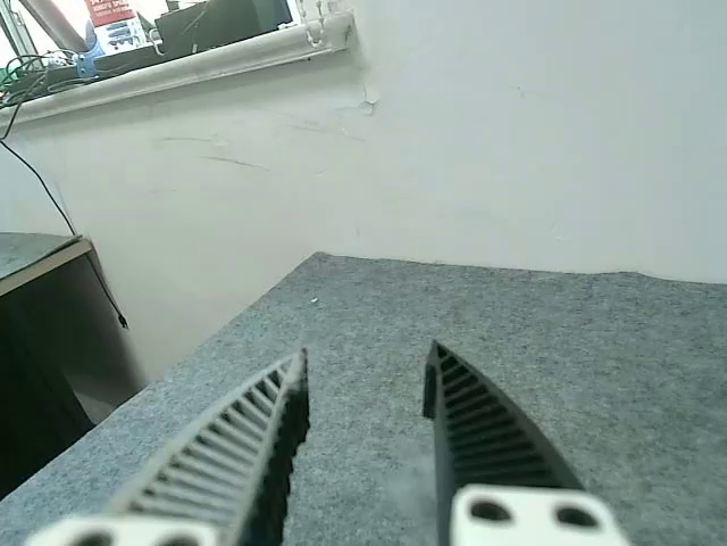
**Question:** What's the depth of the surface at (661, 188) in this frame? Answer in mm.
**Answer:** 429mm

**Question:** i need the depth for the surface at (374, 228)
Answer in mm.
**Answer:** 611mm

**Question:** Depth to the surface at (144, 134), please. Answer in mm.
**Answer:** 758mm

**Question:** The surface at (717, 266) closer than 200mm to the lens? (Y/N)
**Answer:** N

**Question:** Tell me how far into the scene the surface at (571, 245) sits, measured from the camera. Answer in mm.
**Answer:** 494mm

